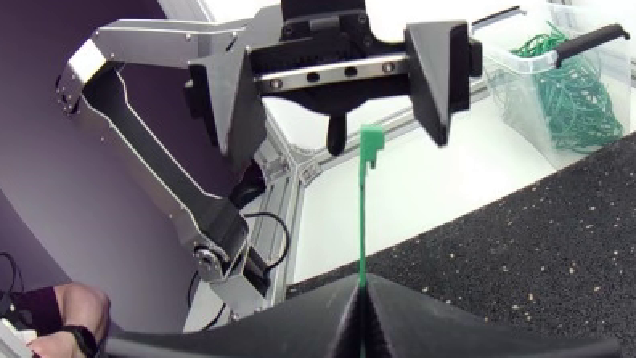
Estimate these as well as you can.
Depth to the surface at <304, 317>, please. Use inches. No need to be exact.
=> Approx. 3 inches
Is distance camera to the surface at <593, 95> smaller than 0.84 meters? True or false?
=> True
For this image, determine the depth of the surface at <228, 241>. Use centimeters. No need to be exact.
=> Approx. 45 centimeters
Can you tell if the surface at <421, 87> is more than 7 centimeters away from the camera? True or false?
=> True
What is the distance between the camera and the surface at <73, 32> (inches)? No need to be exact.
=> Approx. 63 inches
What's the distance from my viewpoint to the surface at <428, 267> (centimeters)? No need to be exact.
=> Approx. 40 centimeters
